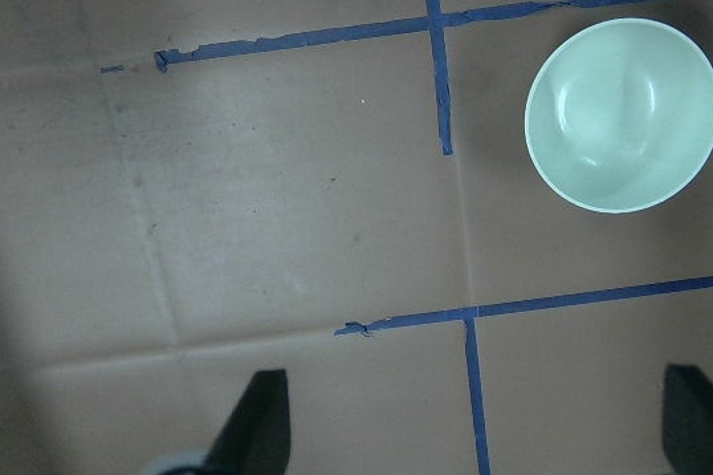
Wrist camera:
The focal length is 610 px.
(1) How far left or right of the fingertips is the bowl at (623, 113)? Roughly is fine. Spell it out.
Solution: right fourteen centimetres
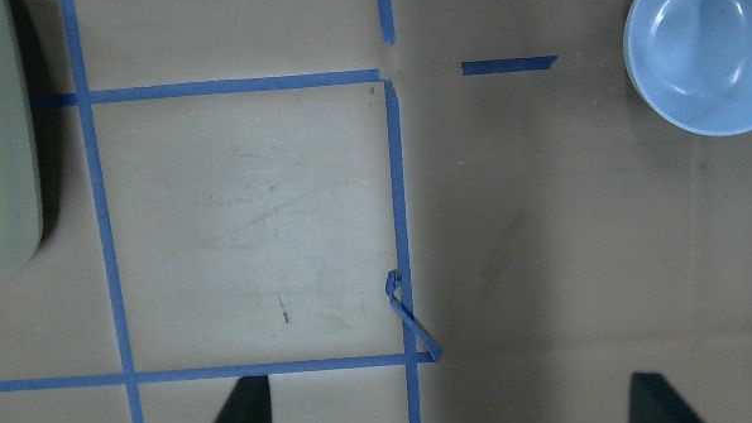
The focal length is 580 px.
(2) How far left or right of the fingertips is the bowl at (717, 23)? Roughly is fine. Spell it out.
Solution: right twenty-two centimetres
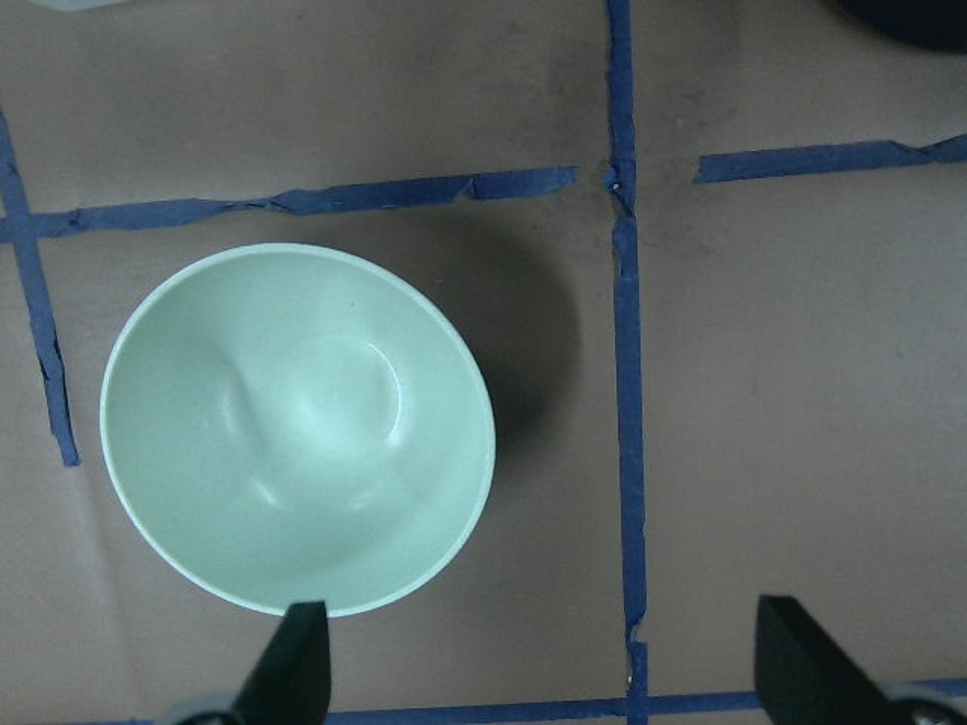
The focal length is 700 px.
(3) How far left or right of the fingertips is the bowl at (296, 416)? Roughly is fine. Spell it out.
Solution: left nine centimetres
